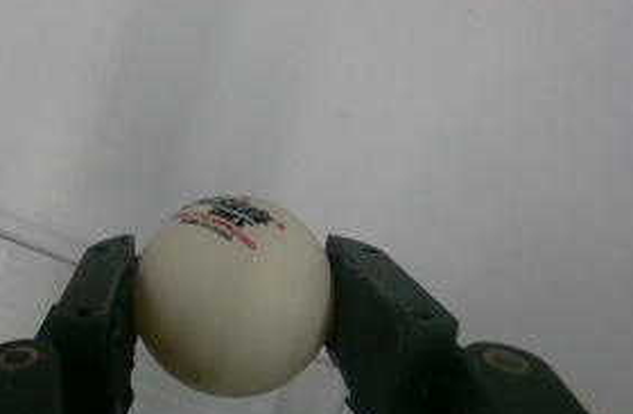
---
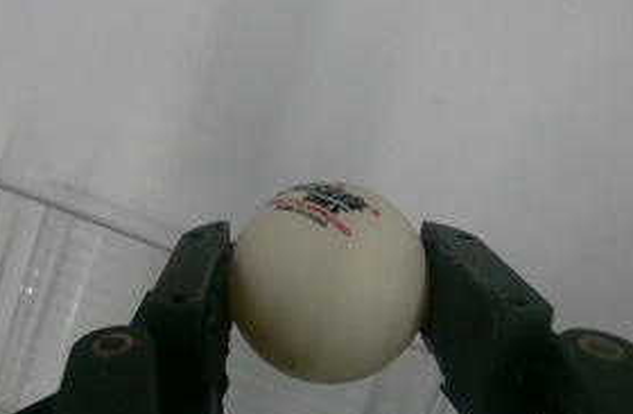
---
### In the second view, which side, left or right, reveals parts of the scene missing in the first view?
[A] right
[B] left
B

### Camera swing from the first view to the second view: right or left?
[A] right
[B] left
B

